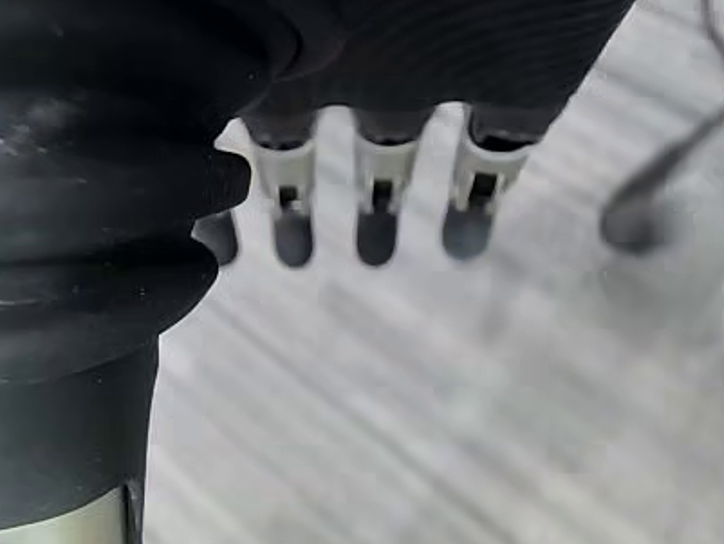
Q1. Of pixel (340, 42) and pixel (316, 308), which is a longer way from the camera?
A1. Pixel (316, 308).

Q2. Of pixel (556, 288) and pixel (390, 163), which is a longer way from the camera?
A2. Pixel (556, 288).

Q3. Of pixel (434, 468) and pixel (33, 425), which is a longer way from the camera?
A3. Pixel (434, 468).

